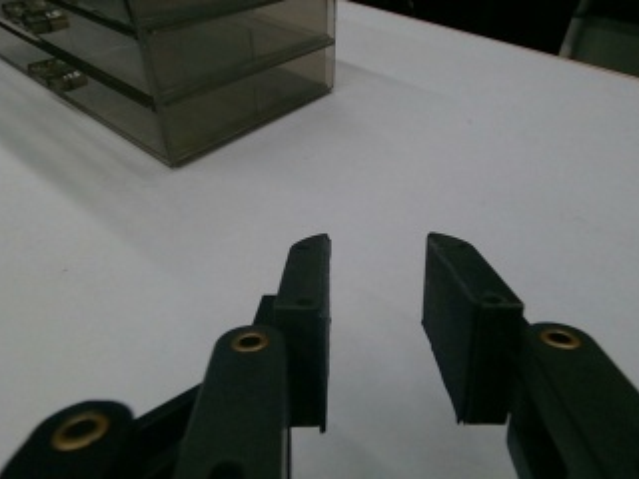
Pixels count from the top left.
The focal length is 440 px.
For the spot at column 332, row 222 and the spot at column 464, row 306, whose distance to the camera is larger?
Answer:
The spot at column 332, row 222
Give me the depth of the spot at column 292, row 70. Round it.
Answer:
10 inches
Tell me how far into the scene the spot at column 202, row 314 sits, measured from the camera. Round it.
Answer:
7 inches
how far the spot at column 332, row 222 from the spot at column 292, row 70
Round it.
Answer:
5 inches
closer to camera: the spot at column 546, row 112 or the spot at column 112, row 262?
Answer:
The spot at column 112, row 262
